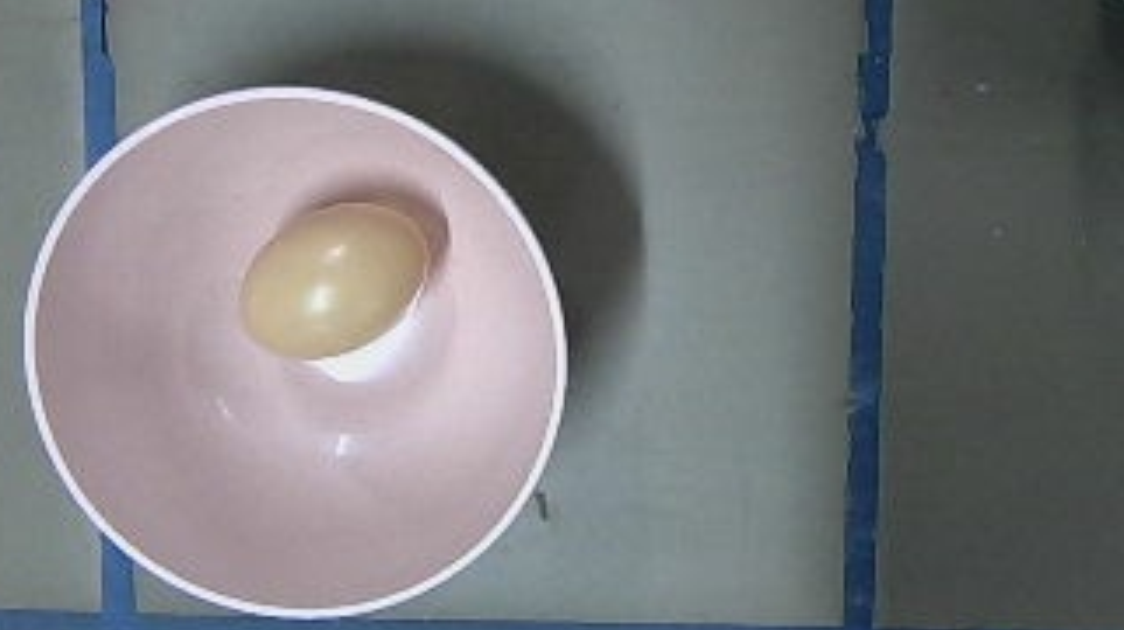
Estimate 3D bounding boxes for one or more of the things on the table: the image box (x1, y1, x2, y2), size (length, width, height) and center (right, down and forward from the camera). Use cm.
- pink bowl: [25, 88, 567, 616]; [14.6, 13.6, 7.0]; [-7.4, 0.7, 48.8] cm

